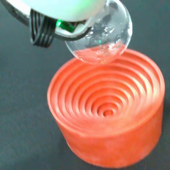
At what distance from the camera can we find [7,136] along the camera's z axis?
0.733ft

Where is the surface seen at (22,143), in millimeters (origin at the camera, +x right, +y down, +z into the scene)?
(-62, 58, 215)

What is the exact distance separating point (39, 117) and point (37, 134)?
2.0 cm

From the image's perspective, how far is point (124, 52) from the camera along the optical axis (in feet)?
0.657

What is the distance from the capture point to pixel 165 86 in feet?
0.750

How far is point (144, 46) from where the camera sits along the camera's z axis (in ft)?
0.917

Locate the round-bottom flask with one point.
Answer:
(103, 39)

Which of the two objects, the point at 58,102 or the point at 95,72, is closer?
the point at 58,102

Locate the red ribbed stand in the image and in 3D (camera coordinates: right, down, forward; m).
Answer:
(109, 110), at (0.023, 0.024, 0.207)

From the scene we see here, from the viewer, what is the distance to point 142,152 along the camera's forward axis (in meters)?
0.175

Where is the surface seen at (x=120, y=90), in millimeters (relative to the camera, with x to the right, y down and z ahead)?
(33, 5, 203)

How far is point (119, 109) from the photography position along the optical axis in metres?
0.200

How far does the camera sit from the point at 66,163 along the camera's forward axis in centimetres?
19.1

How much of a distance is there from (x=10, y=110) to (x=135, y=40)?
0.182 m

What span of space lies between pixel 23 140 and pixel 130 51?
0.135 metres

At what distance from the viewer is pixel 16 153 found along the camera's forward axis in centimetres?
20.8

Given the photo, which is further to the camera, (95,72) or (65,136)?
(95,72)

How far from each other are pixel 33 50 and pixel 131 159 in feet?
0.724
